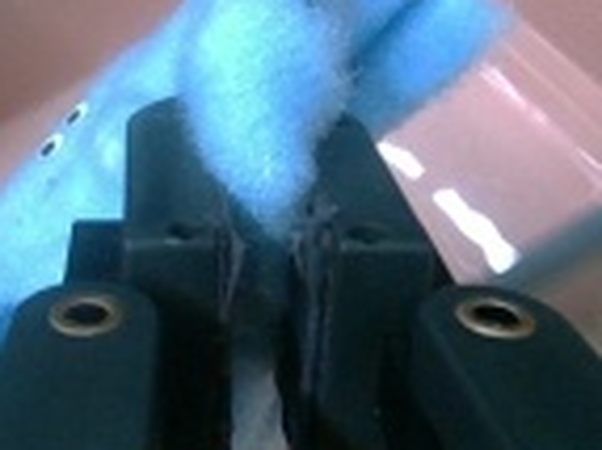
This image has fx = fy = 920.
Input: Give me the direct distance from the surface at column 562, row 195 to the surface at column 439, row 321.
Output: 23.6 cm.
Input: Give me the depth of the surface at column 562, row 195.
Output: 29.8 cm.
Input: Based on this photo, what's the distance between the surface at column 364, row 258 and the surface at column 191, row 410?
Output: 2.0 cm.
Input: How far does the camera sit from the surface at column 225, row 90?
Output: 9.4 cm.
